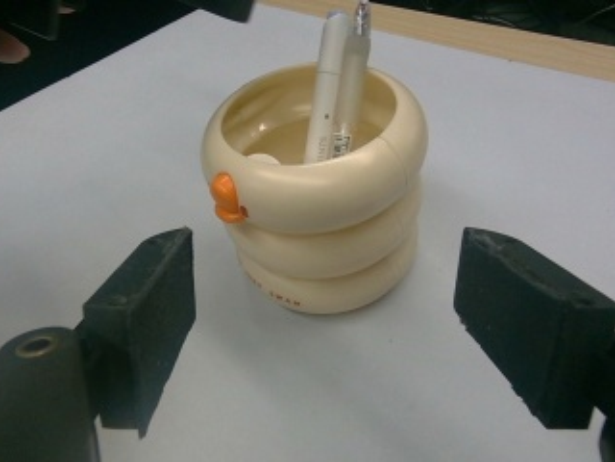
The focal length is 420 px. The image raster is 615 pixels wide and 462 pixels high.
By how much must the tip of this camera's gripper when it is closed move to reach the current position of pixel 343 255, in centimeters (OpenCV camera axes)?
(1.2, 0.2, 6.8)

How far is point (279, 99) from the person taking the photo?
22.0 centimetres

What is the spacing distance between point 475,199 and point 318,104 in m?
0.125

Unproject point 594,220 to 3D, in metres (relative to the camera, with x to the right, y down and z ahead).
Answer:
(0.160, -0.006, 0.239)

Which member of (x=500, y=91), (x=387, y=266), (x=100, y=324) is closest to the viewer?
(x=100, y=324)

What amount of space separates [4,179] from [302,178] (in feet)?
1.049

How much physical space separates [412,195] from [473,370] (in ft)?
0.278

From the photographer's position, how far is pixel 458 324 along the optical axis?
0.686 ft

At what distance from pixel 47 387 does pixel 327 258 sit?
0.134 meters

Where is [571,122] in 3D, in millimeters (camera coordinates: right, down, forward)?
(183, -75, 297)

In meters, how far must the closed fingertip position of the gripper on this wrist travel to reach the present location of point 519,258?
0.048

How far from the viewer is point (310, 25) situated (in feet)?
1.518

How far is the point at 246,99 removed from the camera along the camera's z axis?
0.207 m

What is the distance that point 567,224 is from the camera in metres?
0.240

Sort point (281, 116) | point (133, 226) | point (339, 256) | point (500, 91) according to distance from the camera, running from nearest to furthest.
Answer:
point (339, 256) < point (281, 116) < point (133, 226) < point (500, 91)

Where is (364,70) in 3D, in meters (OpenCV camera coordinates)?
(0.025, -0.072, 0.189)

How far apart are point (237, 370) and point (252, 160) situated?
0.355ft

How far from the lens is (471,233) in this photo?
0.324ft

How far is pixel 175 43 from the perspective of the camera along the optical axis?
47.7 cm

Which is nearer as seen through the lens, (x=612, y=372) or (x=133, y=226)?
(x=612, y=372)

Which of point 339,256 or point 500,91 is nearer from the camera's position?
point 339,256

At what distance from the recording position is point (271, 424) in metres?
0.188

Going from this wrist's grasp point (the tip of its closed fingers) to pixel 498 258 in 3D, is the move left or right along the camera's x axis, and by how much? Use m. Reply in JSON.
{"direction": "right", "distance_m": 0.036}

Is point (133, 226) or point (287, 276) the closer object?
point (287, 276)

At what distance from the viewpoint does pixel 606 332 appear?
0.070 metres

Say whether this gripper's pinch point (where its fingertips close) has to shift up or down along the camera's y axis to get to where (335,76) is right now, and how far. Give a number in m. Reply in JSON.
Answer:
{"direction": "up", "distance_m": 0.079}

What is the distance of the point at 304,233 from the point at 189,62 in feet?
1.146
